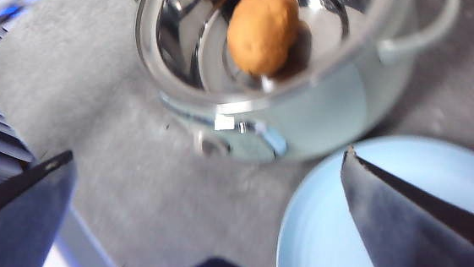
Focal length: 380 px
1. Suppose a sheet of paper hides the photo's right half. Would most of the steamer be hidden?
Yes.
2. If objects were handed over in order from the top of the image to the bottom, which of the orange-brown potato or the steamer would be handed over last?
The steamer.
